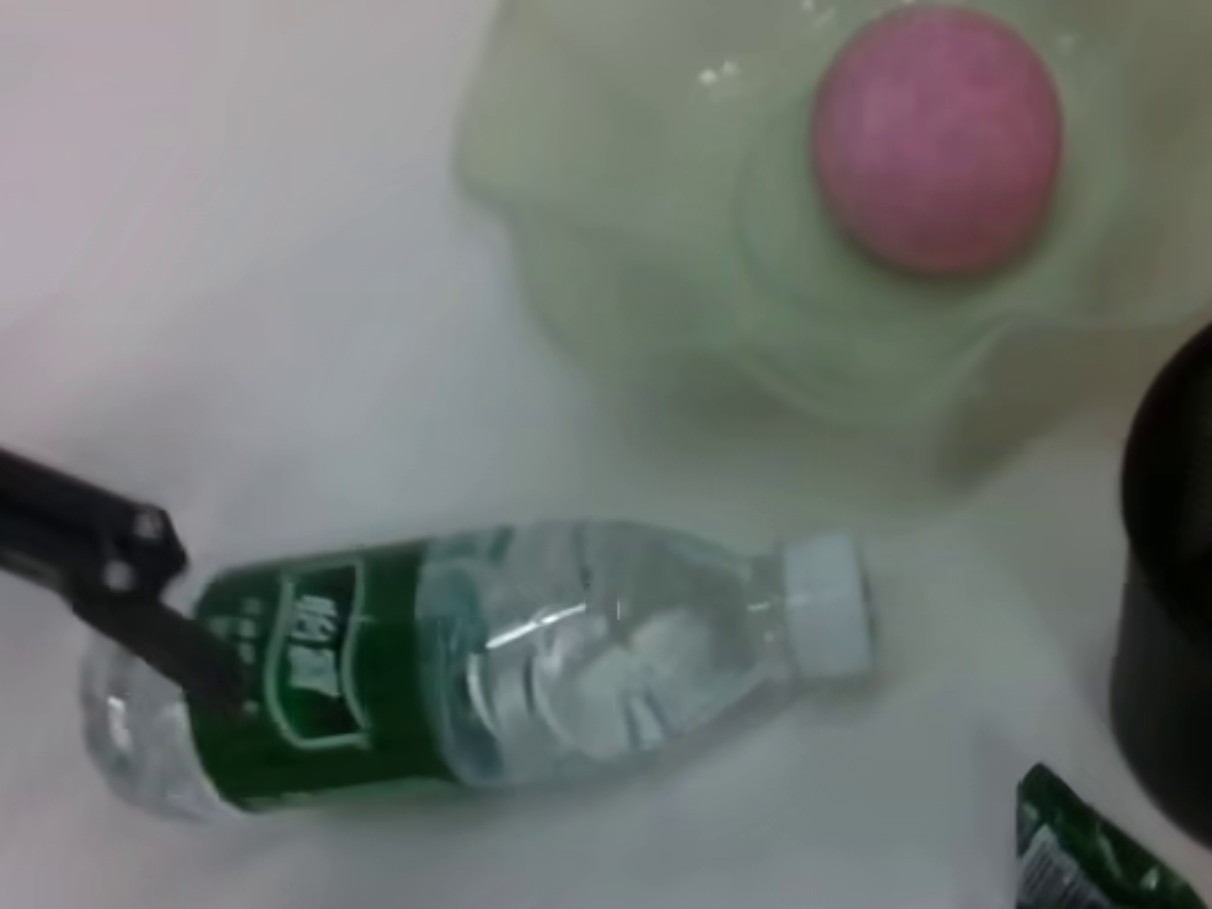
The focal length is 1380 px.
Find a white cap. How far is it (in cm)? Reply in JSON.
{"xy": [828, 613], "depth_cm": 30.3}
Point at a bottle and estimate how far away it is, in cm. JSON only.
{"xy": [529, 654], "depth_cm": 30.1}
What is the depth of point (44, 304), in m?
0.453
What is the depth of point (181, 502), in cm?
40.5
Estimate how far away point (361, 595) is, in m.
0.304
